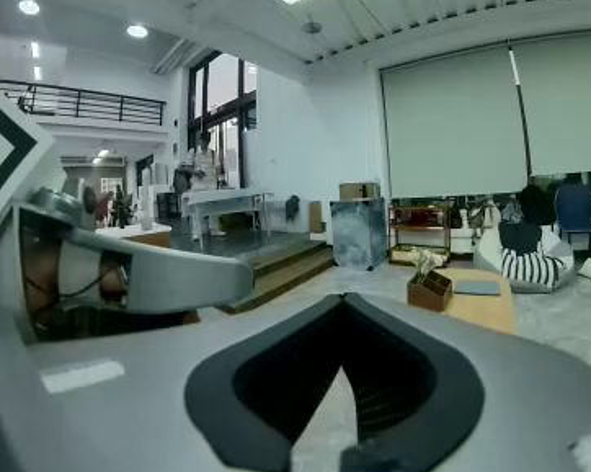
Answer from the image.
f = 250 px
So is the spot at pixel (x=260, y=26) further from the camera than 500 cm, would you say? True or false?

False.

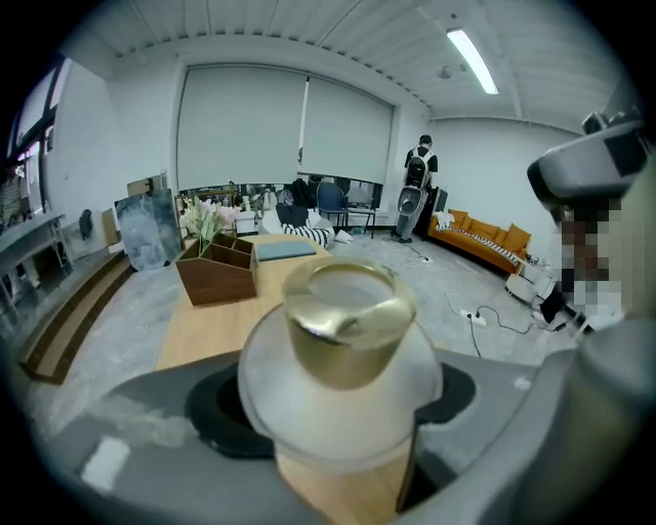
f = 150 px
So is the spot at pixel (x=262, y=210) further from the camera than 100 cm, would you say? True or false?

True.

